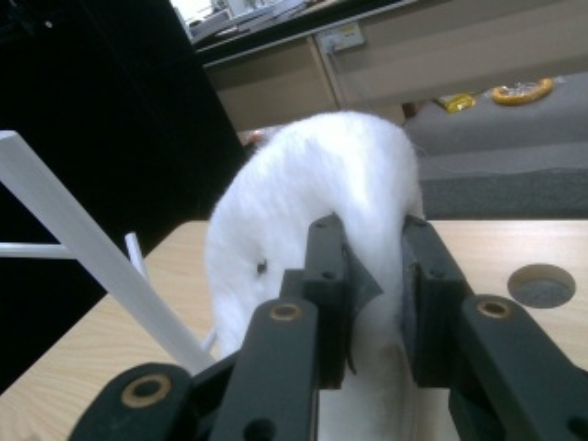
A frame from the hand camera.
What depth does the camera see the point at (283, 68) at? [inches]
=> roughly 68.9in
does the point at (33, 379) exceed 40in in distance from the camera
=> nope
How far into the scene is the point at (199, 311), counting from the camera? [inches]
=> roughly 18.6in
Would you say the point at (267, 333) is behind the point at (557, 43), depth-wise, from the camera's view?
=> nope
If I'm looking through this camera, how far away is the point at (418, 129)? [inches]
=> roughly 82.7in
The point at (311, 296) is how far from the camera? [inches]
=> roughly 2.9in
